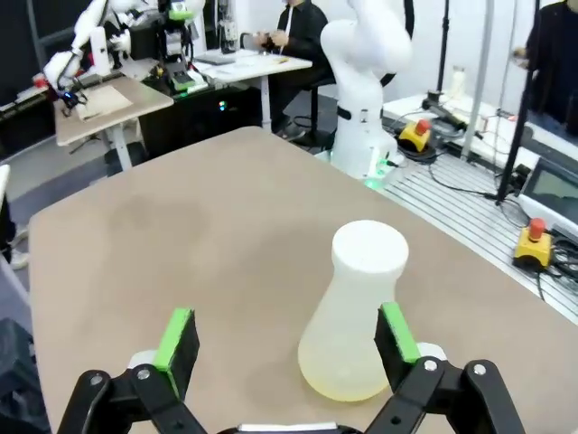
Query: How far is the surface at [319, 181] from where the picture was taken?
Result: 0.595 m.
Query: How far is the surface at [362, 291] from where the picture was taken?
Result: 0.206 m.
Query: How far is the surface at [144, 169] from where the picture was taken?
Result: 0.673 m.
